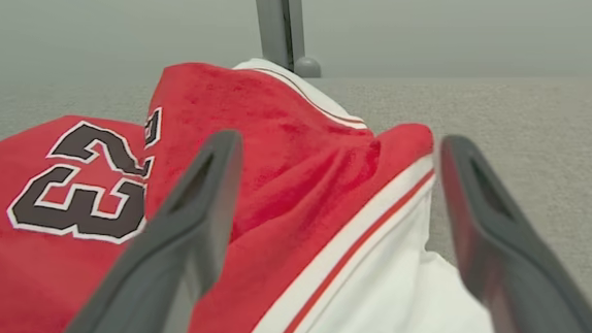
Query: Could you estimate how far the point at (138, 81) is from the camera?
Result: 0.48 meters
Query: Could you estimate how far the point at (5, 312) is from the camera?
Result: 0.24 meters
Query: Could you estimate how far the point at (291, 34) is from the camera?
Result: 0.75 meters
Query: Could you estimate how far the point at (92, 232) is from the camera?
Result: 0.28 meters
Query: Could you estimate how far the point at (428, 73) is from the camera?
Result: 0.74 meters
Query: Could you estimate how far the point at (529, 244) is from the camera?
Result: 0.08 meters
